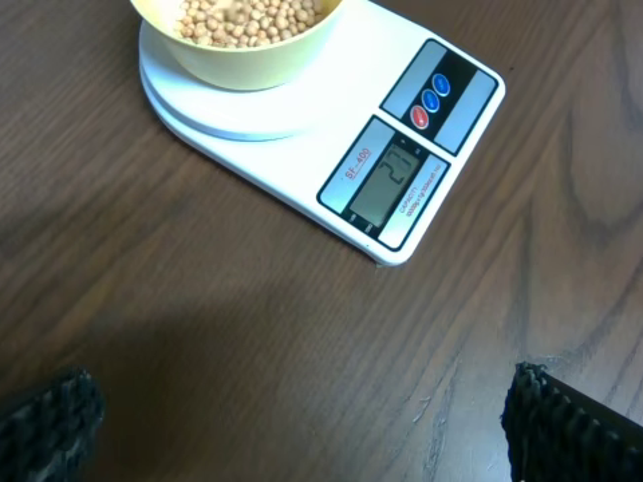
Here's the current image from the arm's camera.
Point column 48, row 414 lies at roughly 8.0 cm from the camera.
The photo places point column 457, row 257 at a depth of 25.6 cm.
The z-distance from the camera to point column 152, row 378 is 22.5 cm.
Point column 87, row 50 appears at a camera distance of 29.7 cm.
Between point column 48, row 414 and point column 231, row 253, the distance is 17.2 cm.
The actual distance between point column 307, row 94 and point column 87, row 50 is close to 17.0 cm.
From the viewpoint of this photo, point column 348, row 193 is 24.6 cm away.
